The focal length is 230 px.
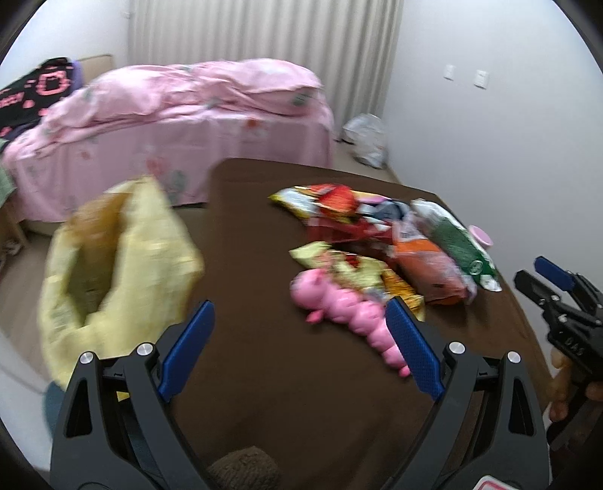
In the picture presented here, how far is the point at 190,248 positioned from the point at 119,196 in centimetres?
15.3

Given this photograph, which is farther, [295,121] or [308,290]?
[295,121]

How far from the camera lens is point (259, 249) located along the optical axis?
0.259 m

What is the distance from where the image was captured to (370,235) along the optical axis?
0.858 feet

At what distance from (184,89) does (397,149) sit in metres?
1.600

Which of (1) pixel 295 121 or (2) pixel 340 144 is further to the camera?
(2) pixel 340 144

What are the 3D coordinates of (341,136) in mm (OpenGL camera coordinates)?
(434, 1058, -2160)

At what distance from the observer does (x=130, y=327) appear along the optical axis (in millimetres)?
153

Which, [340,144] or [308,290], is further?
[340,144]

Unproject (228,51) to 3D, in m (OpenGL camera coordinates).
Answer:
(-0.660, 1.790, -1.573)

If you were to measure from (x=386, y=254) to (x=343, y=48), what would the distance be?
2.216 metres

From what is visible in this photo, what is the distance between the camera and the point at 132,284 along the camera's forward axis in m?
0.166

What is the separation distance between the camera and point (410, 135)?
1.400 m

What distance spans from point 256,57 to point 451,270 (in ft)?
7.589

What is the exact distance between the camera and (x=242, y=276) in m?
0.226

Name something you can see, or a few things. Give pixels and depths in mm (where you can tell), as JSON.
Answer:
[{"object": "smooth pink plastic toy", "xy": [354, 313], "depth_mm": 195}, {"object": "thin yellow bag", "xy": [113, 271]}]

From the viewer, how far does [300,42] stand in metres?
1.530

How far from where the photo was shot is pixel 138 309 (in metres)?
0.162
